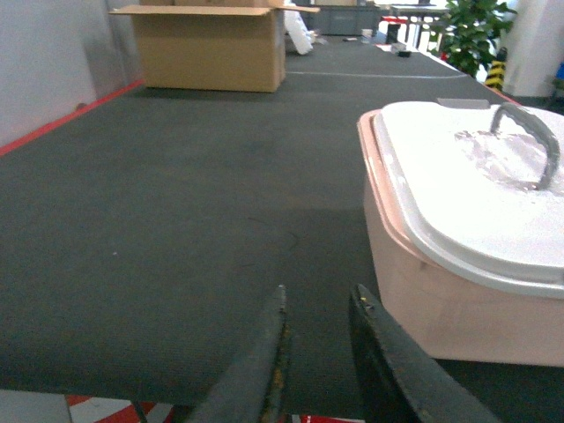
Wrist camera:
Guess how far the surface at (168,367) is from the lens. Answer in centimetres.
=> 34.1
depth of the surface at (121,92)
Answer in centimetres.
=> 117.8
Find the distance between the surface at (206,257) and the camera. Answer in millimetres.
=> 455
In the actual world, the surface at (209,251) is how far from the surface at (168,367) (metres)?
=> 0.161
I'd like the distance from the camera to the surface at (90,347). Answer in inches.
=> 13.8
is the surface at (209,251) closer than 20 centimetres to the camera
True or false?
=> False.
